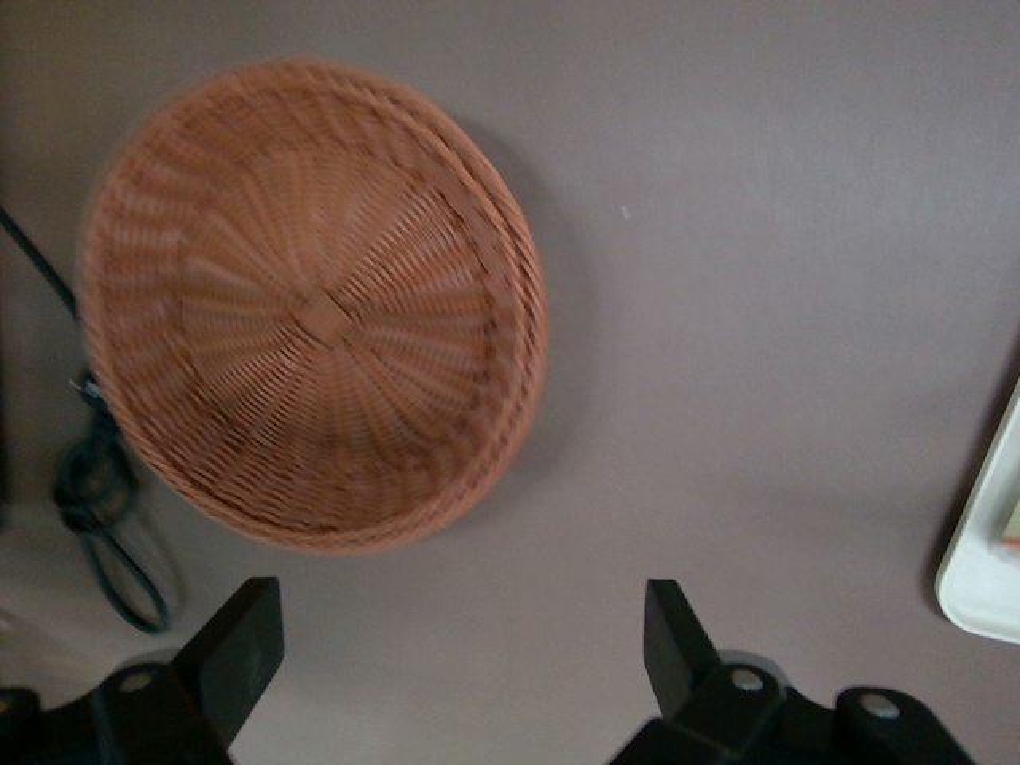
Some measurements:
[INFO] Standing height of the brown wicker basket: 6 centimeters
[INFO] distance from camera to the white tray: 40 centimeters
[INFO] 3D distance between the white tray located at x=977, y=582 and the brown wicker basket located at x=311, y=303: 47 centimeters
